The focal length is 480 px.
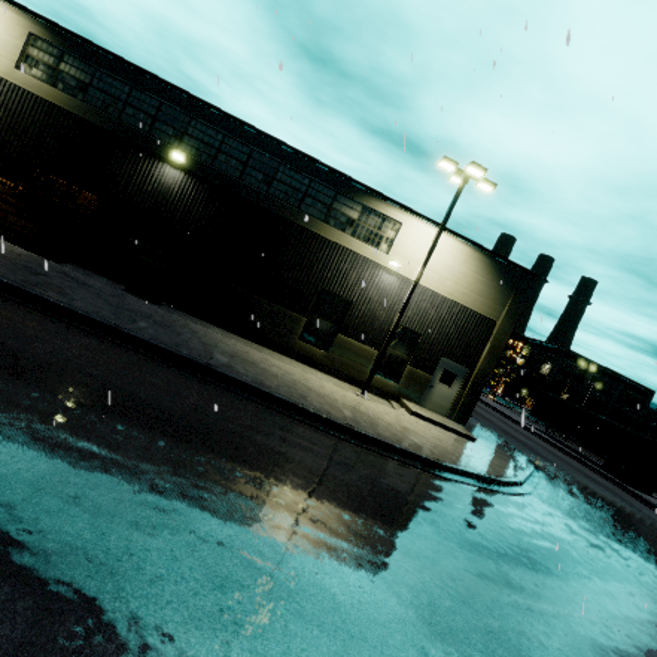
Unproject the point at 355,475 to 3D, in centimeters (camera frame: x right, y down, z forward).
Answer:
(59, 312, 1004)

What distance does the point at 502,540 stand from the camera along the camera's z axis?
1036 centimetres

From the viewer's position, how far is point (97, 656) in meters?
3.58

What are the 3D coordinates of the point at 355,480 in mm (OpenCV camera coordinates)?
(576, 3134, 9770)

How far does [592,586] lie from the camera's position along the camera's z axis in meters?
10.0

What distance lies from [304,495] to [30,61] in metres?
20.1

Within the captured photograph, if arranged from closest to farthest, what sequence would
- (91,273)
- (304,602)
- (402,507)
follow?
(304,602) < (402,507) < (91,273)

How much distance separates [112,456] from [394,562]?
4295 millimetres

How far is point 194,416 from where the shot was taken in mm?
9163

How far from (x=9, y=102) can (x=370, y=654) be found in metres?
22.2

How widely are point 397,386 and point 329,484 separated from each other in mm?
12868

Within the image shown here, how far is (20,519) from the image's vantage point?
4.61m

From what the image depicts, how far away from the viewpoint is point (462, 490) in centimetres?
1286

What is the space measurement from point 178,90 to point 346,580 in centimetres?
1915

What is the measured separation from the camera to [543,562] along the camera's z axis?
10125 mm

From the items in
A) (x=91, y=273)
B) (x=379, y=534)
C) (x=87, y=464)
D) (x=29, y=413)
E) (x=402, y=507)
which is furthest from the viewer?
(x=91, y=273)

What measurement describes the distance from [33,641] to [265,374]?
35.7 feet

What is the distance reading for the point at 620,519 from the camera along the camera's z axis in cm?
1943

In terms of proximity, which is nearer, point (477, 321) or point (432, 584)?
point (432, 584)

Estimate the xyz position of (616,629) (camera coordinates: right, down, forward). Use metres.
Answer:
(5.23, 5.46, 8.37)

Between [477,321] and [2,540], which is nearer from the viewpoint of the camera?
[2,540]

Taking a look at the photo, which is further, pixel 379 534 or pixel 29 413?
pixel 379 534

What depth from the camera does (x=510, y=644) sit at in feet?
20.6
